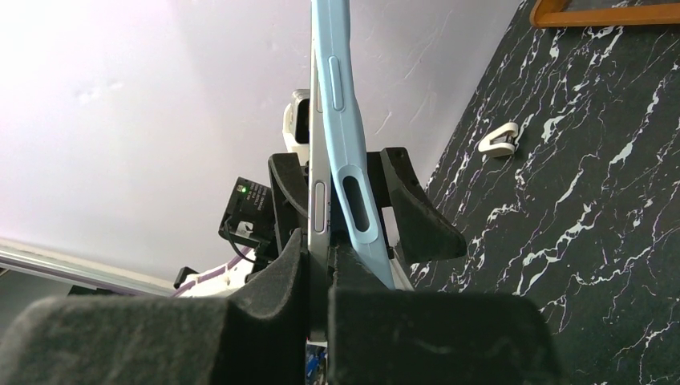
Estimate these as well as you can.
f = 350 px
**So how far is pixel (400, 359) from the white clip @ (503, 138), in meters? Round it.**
0.59 meters

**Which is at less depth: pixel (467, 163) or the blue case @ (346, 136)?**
The blue case @ (346, 136)

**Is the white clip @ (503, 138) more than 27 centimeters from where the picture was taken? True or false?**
True

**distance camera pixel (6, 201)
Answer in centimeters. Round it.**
71 centimeters

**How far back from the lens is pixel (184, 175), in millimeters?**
734 millimeters

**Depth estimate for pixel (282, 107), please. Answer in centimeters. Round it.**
71 centimeters

